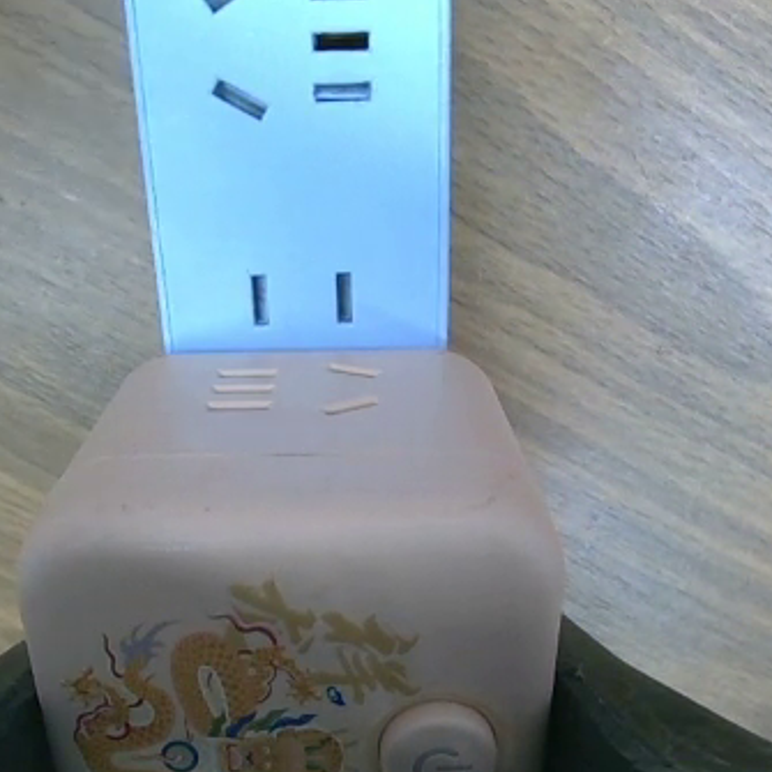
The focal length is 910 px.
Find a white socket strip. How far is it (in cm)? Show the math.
Pixel: (296, 141)
Edge pixels: (141, 142), (450, 142)
Size in pixels = 450 - 141 = 309 px
Real size: about 4.4 cm
Distance from the camera = focal length * real size / size in pixels = 910 * 4.4 / 309 = 13.0 cm
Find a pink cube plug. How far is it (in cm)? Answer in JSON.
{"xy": [296, 623], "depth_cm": 9.3}
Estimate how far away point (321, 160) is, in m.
0.129
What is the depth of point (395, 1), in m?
0.121
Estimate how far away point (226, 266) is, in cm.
13.5
